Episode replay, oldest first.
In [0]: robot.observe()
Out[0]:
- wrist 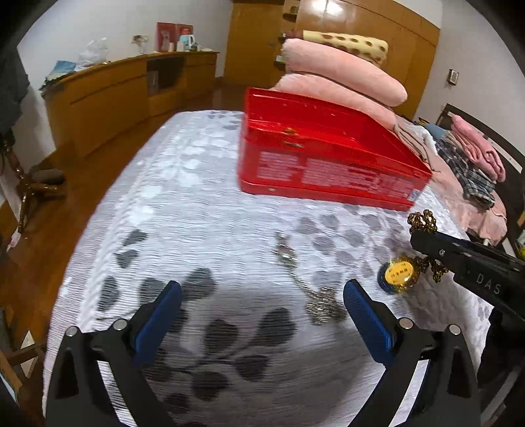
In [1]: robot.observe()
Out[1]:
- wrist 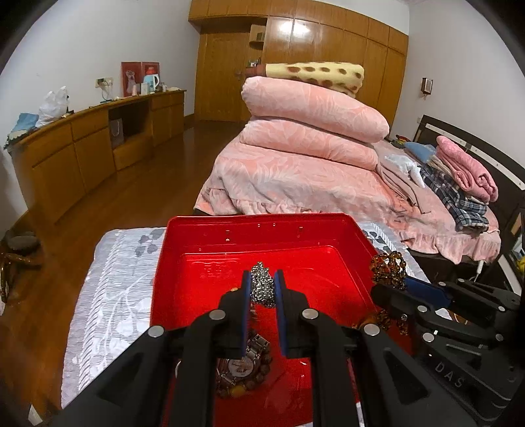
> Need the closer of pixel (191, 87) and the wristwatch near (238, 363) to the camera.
The wristwatch near (238, 363)
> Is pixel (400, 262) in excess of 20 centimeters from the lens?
No
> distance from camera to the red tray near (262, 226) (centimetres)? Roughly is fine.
About 26 centimeters
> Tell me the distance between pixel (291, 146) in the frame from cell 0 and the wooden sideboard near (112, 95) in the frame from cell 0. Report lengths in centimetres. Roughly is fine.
About 157 centimeters
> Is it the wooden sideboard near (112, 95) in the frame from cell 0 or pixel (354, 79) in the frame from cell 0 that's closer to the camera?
Pixel (354, 79) in the frame from cell 0
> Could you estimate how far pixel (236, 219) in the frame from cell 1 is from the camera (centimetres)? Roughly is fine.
About 25 centimeters
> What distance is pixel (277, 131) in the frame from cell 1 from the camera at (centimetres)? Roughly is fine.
About 76 centimeters
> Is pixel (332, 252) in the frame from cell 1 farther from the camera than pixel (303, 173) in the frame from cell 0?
Yes
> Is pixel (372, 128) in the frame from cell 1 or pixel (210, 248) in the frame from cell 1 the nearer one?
Pixel (210, 248) in the frame from cell 1
